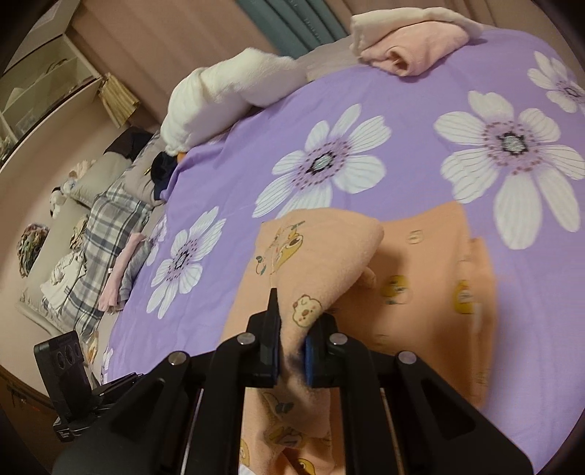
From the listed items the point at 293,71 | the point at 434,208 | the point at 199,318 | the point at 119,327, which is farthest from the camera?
the point at 119,327

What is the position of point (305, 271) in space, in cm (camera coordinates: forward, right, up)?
(10.7, 0.6, -1.6)

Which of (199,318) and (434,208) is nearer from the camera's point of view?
(434,208)

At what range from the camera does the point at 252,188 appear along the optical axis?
41.8 cm

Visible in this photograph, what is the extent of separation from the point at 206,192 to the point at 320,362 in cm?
55.1

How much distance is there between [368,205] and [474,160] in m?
0.14

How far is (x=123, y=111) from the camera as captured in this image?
108.5 cm

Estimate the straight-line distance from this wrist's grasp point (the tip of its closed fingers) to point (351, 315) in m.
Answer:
0.06

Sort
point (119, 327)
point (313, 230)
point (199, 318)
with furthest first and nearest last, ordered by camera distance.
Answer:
point (119, 327)
point (199, 318)
point (313, 230)

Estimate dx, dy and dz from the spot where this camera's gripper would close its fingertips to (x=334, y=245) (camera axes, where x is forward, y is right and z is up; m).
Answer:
(-0.014, 0.020, 0.033)

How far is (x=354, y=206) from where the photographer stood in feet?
0.82

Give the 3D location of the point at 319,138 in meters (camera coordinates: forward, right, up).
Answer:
(0.383, 0.048, 0.184)

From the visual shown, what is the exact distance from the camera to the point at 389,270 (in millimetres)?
171

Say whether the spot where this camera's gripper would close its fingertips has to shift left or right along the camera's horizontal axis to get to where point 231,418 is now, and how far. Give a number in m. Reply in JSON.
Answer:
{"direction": "left", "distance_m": 0.017}

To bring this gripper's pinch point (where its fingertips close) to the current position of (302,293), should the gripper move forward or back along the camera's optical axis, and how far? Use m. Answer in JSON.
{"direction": "back", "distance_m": 0.032}

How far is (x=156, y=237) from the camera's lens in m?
0.63

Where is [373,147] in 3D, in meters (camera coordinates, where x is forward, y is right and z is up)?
(0.288, 0.115, 0.131)

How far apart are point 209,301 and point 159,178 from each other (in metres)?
0.64

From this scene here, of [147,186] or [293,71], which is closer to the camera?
[293,71]

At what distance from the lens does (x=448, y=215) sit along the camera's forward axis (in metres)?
0.15

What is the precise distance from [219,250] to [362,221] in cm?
28.8

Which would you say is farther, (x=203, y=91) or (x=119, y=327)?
(x=119, y=327)

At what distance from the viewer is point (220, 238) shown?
0.38 metres

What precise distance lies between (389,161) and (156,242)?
0.65 meters

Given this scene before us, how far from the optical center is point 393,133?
27.5cm

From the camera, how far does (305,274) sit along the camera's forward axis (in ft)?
0.34

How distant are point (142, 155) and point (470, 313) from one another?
1407mm
